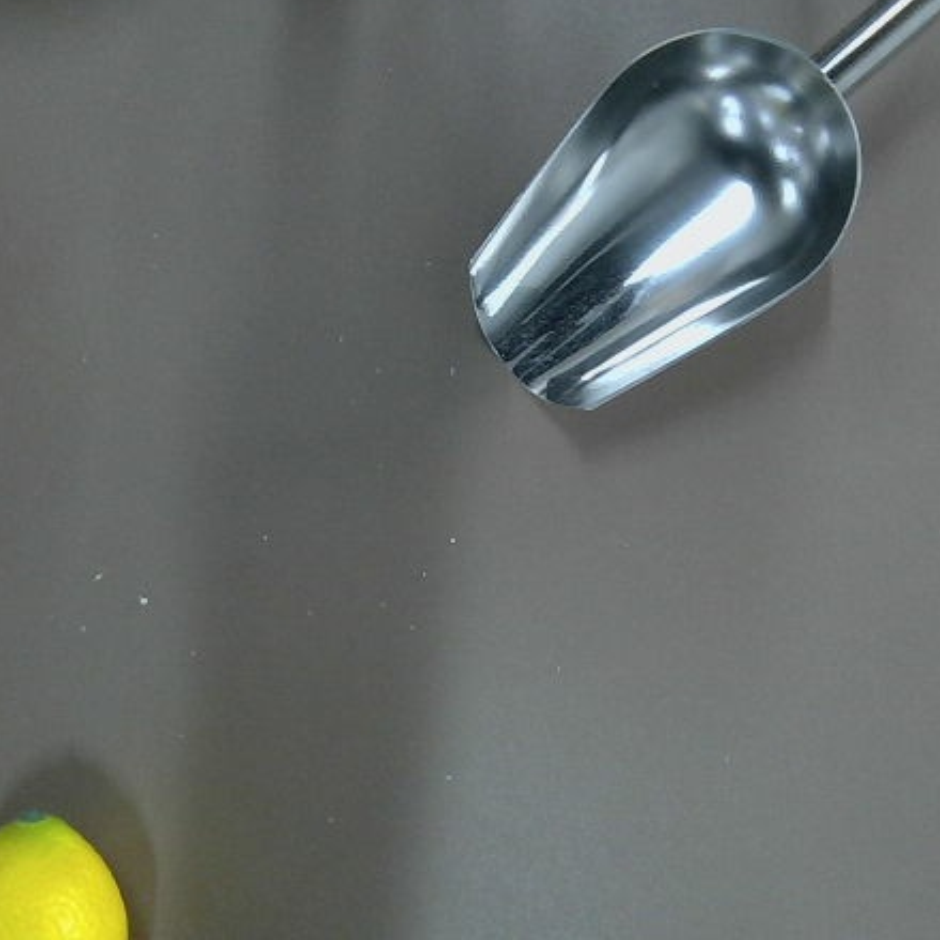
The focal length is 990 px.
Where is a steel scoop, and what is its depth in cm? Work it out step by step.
Pixel: (669, 212)
Endpoints: (676, 38), (851, 214)
Size in pixels = sqrt((851 - 676)^2 + (214 - 38)^2) = 248 px
Actual size: about 8.4 cm
Distance from the camera = focal length * actual size / size in pixels = 990 * 8.4 / 248 = 33.5 cm
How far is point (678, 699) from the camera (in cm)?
36.2
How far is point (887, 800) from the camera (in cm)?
35.8
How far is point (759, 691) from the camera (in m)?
0.361
